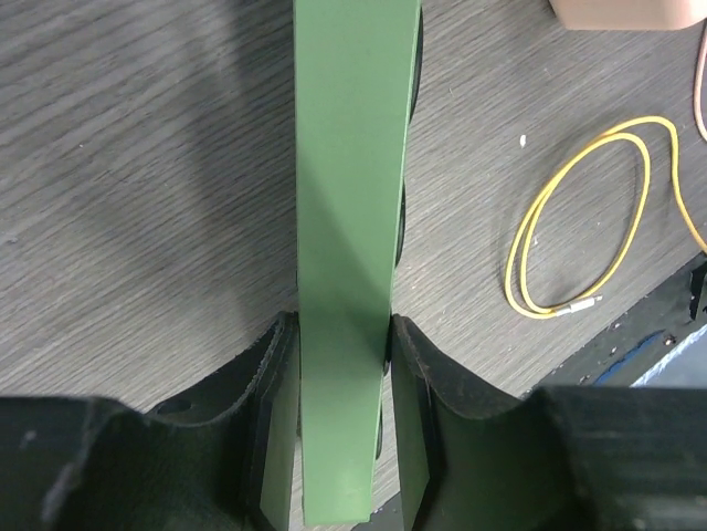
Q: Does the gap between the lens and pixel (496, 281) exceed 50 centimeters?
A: no
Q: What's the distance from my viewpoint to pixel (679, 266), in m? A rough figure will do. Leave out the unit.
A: 0.34
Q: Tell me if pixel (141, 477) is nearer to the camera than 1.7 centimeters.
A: no
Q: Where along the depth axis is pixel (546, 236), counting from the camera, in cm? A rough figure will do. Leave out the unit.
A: 24
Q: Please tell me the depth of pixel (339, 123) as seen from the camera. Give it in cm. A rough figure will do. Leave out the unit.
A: 10
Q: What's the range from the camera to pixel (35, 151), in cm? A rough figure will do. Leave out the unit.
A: 12
